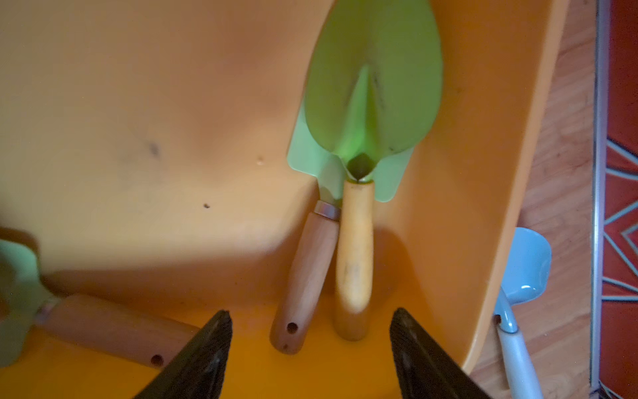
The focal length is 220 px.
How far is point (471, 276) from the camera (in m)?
0.115
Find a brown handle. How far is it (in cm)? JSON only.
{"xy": [305, 276], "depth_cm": 13.9}
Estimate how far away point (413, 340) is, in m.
0.080
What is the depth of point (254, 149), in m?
0.137
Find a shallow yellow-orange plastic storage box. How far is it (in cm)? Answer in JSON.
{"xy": [137, 96], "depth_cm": 12.0}
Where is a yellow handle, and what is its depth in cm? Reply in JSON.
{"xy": [355, 248], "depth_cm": 13.5}
